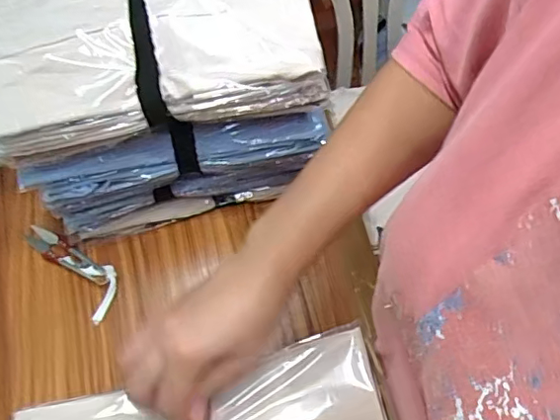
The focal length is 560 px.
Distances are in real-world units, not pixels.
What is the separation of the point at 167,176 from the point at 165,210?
0.200ft

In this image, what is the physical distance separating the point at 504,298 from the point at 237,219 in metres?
0.38

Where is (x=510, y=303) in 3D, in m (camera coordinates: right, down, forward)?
(0.090, 0.037, 0.212)

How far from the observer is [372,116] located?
0.39 m

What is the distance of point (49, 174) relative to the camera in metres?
0.46

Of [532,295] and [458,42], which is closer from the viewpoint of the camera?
[532,295]

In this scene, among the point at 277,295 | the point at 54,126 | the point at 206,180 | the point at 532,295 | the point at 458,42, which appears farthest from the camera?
the point at 206,180

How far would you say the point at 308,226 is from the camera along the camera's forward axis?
1.240 ft

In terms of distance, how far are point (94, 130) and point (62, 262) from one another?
0.17 m

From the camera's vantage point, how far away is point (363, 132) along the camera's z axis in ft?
1.27

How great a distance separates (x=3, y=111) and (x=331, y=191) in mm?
241

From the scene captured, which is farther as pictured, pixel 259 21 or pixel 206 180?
pixel 206 180

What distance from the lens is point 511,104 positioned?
0.22m

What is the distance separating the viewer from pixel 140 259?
548 millimetres

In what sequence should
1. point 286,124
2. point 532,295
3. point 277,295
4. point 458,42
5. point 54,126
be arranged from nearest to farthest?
point 532,295 < point 458,42 < point 277,295 < point 54,126 < point 286,124

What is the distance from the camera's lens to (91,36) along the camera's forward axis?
0.43m

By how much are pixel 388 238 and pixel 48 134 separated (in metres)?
0.28

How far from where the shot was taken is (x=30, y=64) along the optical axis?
1.394 ft

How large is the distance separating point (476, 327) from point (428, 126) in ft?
0.62

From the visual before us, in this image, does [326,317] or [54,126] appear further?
[326,317]

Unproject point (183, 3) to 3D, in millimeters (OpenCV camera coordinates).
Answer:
(-73, -157, 437)

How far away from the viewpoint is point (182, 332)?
349 millimetres

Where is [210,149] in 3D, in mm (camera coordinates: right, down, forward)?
(-58, -51, 483)
